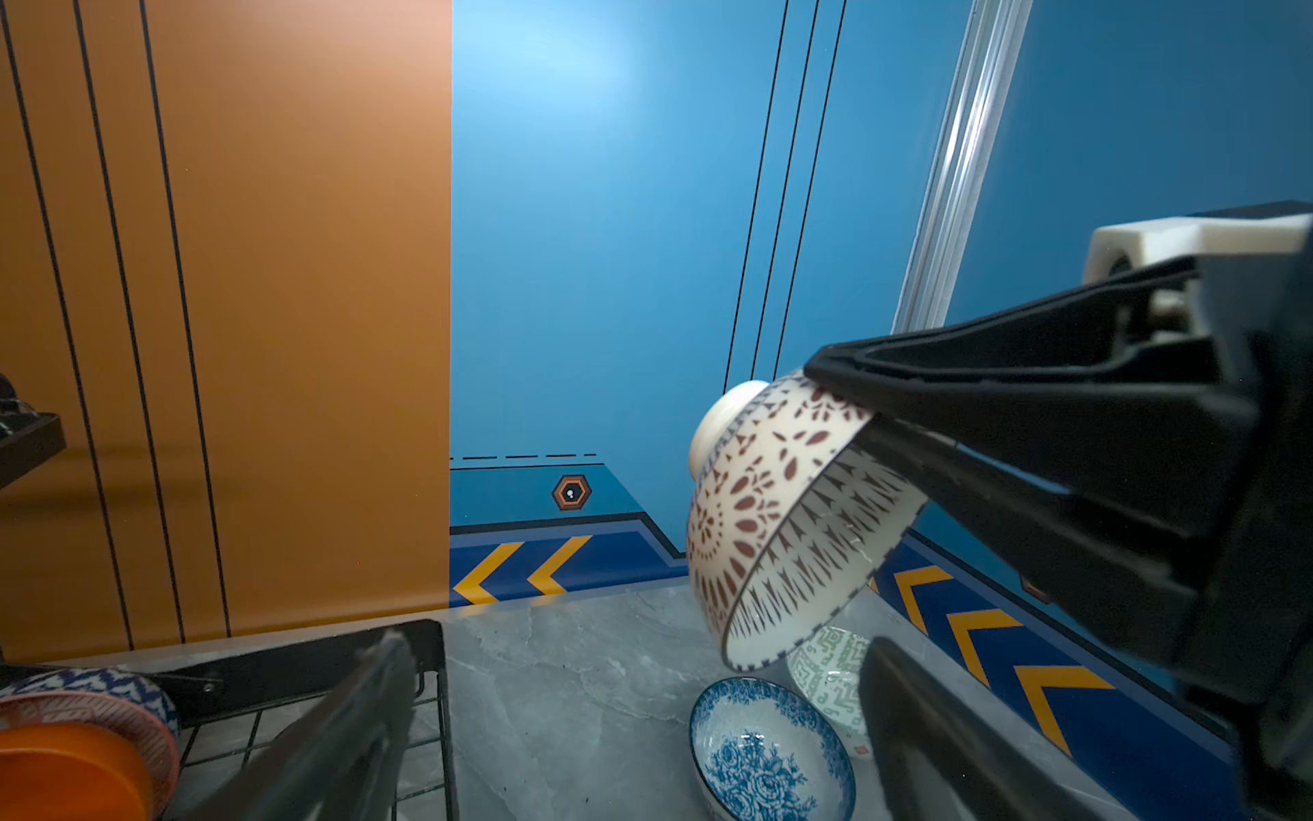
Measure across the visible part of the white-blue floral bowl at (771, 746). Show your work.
Physical span ≈ 11.5 cm
Edges: (691, 749), (844, 749)
Span in pixels = 844 - 691 = 153 px
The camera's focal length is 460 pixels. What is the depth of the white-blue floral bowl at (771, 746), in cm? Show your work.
Distance from the camera = focal length * physical span / span in pixels = 460 * 11.5 / 153 = 34.6 cm
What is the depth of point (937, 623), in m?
0.614
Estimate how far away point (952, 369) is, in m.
0.098
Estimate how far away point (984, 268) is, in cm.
56.9
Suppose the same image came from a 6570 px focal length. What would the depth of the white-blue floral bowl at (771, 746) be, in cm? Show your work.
Distance from the camera = focal length * physical span / span in pixels = 6570 * 11.5 / 153 = 493.8 cm
